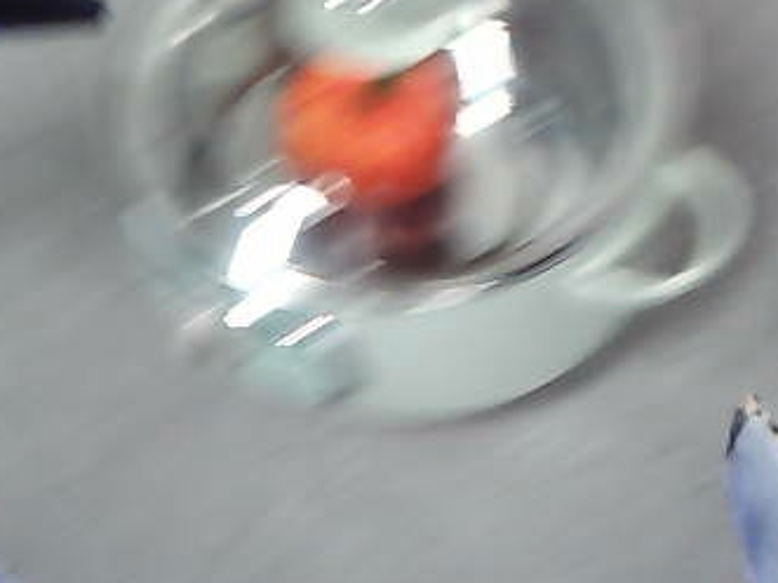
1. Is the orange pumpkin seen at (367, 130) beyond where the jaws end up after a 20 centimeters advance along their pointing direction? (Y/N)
Y
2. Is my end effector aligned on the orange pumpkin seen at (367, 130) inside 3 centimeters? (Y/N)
N
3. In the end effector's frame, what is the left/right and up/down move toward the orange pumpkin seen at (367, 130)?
0.3 centimeters to the right; 5.4 centimeters down
